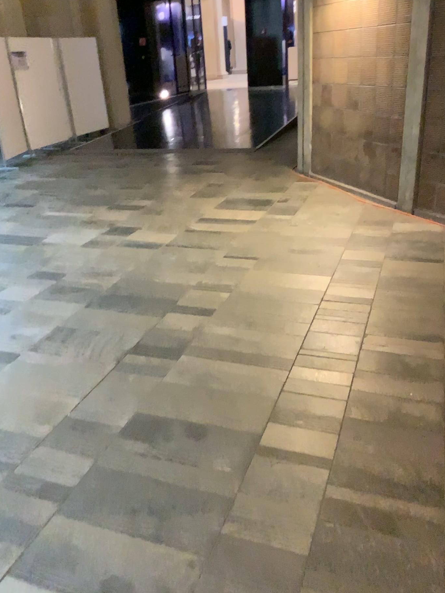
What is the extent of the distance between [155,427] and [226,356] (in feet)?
2.11

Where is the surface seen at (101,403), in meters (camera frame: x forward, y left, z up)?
(2.48, 0.58, -0.51)

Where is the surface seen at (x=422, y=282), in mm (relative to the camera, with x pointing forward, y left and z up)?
(3417, -1310, 90)

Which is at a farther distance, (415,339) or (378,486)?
(415,339)

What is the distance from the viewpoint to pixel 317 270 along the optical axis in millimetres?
3737

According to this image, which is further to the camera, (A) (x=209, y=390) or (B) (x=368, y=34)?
(B) (x=368, y=34)

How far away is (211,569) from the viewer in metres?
1.65

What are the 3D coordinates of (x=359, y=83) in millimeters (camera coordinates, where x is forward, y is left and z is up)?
(4979, -1305, 2035)

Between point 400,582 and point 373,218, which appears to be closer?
point 400,582

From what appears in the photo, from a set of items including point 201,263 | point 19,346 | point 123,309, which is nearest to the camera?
point 19,346

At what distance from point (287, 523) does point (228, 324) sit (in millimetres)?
1462

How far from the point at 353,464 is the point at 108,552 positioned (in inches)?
37.5

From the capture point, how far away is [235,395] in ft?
8.09

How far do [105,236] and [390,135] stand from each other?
2.77 meters

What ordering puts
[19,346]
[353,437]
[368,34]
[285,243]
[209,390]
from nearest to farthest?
[353,437] → [209,390] → [19,346] → [285,243] → [368,34]

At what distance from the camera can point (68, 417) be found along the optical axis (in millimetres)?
2392

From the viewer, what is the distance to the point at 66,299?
11.7 feet

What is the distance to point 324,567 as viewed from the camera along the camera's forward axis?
1.63 m

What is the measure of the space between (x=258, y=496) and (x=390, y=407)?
767 mm

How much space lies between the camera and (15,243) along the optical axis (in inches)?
188

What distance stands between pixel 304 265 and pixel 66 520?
99.1 inches

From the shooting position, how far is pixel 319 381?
253 centimetres

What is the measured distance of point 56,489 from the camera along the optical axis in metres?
1.99
